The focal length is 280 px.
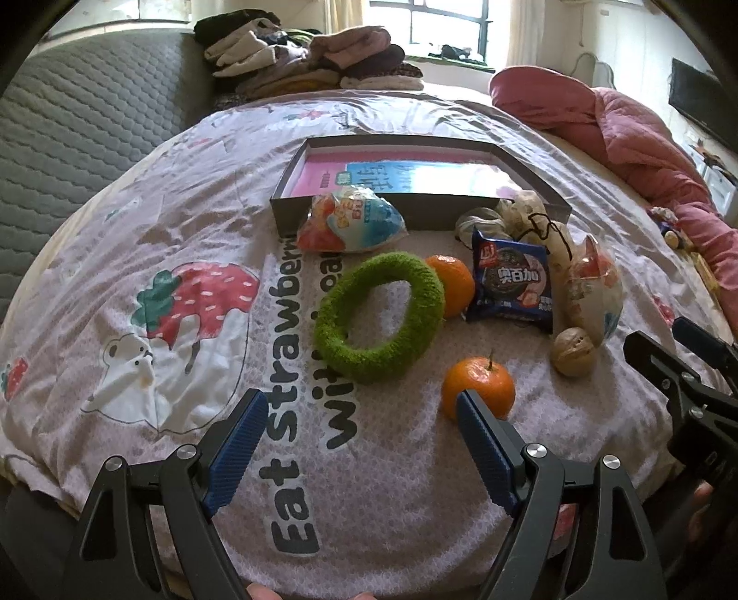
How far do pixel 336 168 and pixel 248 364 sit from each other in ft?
0.975

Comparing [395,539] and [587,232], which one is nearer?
[395,539]

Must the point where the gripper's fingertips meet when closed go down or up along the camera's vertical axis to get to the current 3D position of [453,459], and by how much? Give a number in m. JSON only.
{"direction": "down", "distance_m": 0.037}

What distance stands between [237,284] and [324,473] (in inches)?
5.75

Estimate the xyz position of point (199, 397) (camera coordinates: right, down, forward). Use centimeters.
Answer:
(-9.9, 4.8, 14.6)

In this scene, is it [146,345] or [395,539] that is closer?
[395,539]

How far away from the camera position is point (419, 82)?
0.987 meters

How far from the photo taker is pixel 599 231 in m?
0.264

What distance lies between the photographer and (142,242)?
247mm

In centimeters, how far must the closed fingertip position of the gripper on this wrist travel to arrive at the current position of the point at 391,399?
2.6

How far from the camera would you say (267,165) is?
0.361 metres

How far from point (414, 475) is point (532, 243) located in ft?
0.600

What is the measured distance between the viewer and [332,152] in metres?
0.386

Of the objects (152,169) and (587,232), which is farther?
(152,169)

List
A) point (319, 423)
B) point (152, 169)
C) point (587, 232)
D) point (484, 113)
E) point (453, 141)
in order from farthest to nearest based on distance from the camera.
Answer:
point (484, 113), point (152, 169), point (453, 141), point (587, 232), point (319, 423)

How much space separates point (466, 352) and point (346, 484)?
103mm

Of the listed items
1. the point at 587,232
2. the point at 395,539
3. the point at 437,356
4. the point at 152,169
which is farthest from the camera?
the point at 152,169

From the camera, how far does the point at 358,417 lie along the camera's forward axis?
14.3cm

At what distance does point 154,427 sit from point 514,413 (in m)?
0.216

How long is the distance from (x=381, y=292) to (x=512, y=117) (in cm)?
77.6

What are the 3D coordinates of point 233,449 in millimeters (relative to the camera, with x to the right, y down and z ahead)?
(-42, 43, 78)

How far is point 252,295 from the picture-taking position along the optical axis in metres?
0.191

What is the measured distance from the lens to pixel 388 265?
0.168 m

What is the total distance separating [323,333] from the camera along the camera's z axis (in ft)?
0.527

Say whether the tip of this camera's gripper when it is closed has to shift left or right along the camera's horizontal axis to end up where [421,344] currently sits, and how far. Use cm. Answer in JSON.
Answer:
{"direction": "right", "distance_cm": 3.0}

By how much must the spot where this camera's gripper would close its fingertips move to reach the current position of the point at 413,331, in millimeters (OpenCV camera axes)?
(25, -27, 16)

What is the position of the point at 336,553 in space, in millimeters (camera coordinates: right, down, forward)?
(-13, 115, 103)
